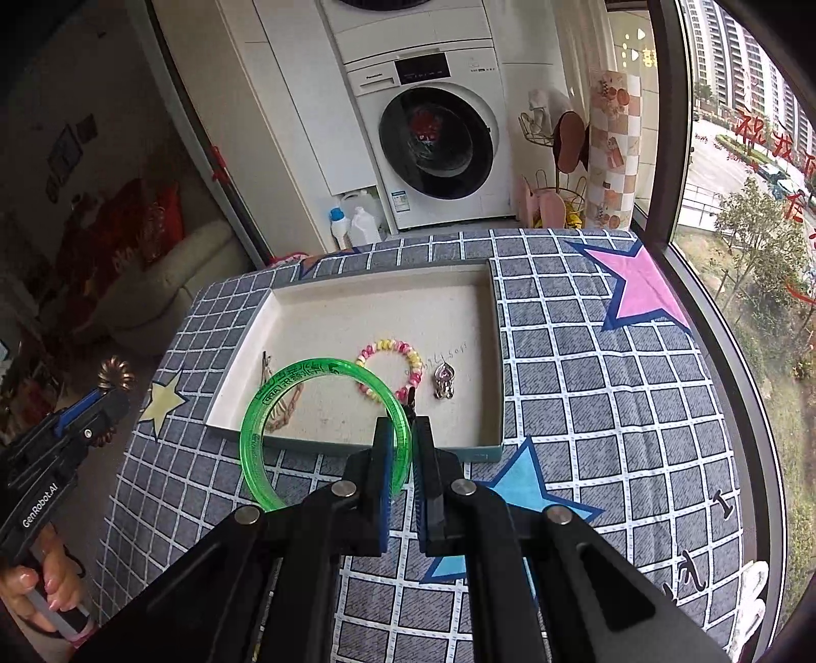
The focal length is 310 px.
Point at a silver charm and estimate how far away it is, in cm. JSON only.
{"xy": [443, 376], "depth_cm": 27.6}
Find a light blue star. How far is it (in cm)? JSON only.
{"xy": [519, 482], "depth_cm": 20.9}
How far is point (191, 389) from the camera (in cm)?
36.9
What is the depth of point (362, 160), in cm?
121.9
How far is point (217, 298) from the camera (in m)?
0.50
